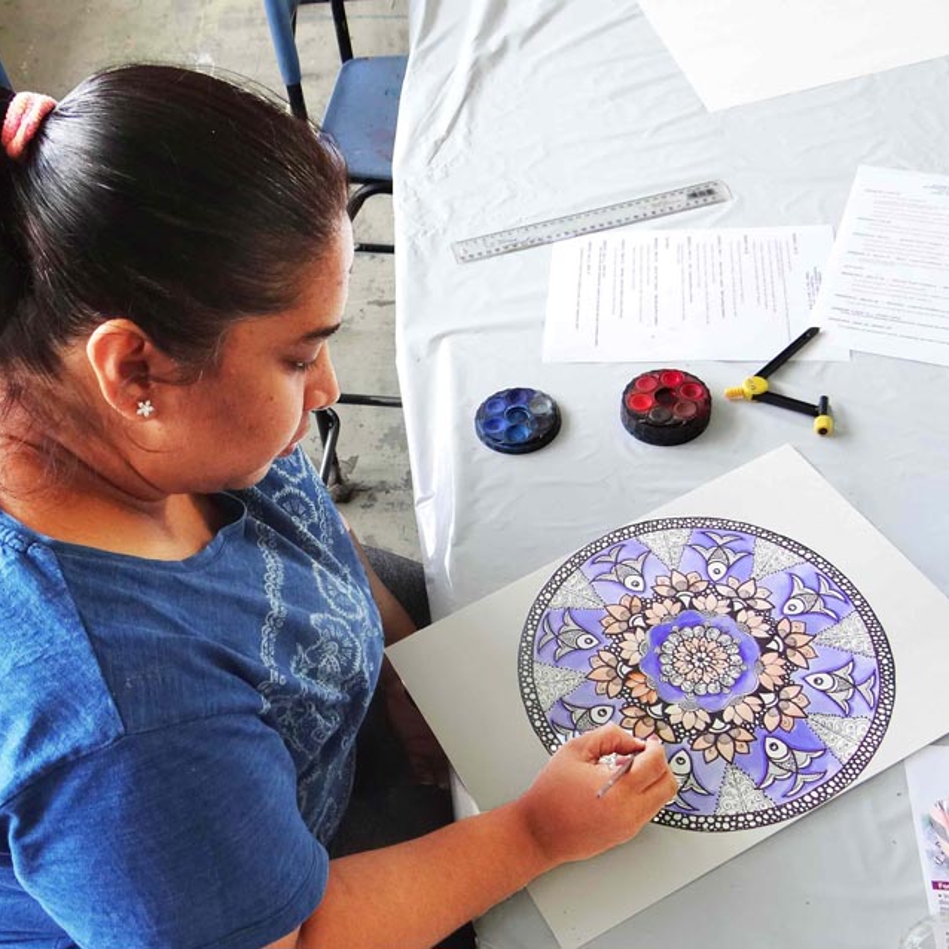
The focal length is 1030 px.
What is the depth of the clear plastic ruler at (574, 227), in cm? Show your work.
Opposite edges: (453, 255), (729, 188)
Actual size: about 31.5 cm
Size in the image = sqrt((729 - 453)^2 + (255 - 188)^2) = 284 px
Depth = focal length * actual size / size in the image = 1030 * 31.5 / 284 = 114.2 cm
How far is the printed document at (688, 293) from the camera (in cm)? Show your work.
Opposite edges: (548, 293), (818, 293)
Actual size: about 27.9 cm
Size in the image = 818 - 548 = 270 px
Depth = focal length * actual size / size in the image = 1030 * 27.9 / 270 = 106.4 cm
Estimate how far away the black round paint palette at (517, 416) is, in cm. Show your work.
Opposite edges: (474, 421), (562, 421)
Actual size: about 8.4 cm
Size in the image = 562 - 474 = 88 px
Depth = focal length * actual size / size in the image = 1030 * 8.4 / 88 = 98.3 cm
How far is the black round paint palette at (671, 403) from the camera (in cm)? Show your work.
Opposite edges: (621, 407), (711, 407)
Actual size: about 8.4 cm
Size in the image = 711 - 621 = 90 px
Depth = focal length * actual size / size in the image = 1030 * 8.4 / 90 = 96.1 cm
